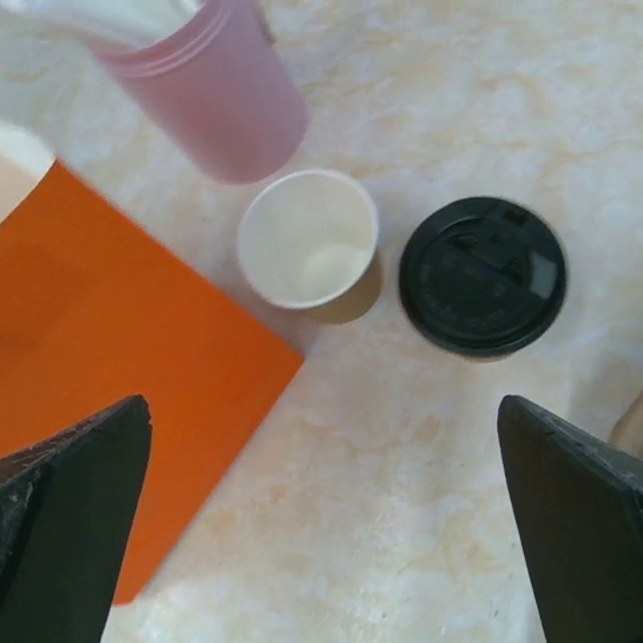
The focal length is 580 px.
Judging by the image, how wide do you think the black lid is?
86 millimeters, roughly.
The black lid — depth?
Roughly 305 millimeters.
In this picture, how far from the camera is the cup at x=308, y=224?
About 398 millimeters.
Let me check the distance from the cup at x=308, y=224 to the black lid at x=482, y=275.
Close to 141 millimeters.
